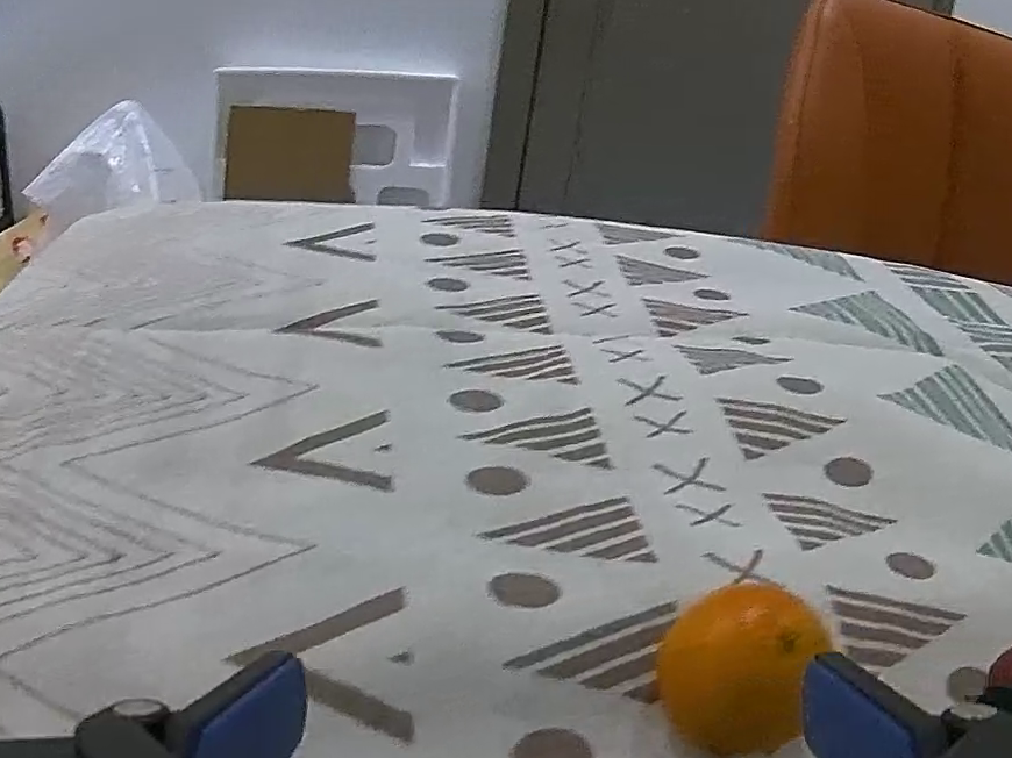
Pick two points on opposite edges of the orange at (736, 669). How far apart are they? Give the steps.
Real span: about 4.1 cm
Endpoints: (706, 750), (768, 584)
Span in the image = sqrt((768 - 706)^2 + (750 - 584)^2) = 177 px
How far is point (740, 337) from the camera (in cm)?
36.7
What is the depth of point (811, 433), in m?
0.302
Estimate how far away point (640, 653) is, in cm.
21.0
